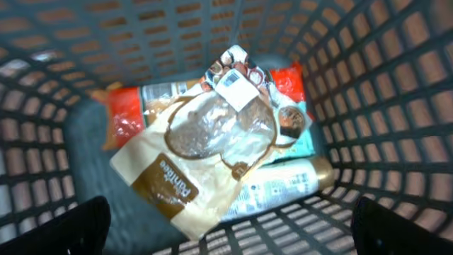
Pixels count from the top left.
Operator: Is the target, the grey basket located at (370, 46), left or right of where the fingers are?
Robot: For the grey basket located at (370, 46), it's right.
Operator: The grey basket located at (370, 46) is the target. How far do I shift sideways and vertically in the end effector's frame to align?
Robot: It's 14.9 cm to the right and 4.4 cm up.
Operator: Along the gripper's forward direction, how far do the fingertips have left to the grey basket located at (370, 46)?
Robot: 17.9 cm more.
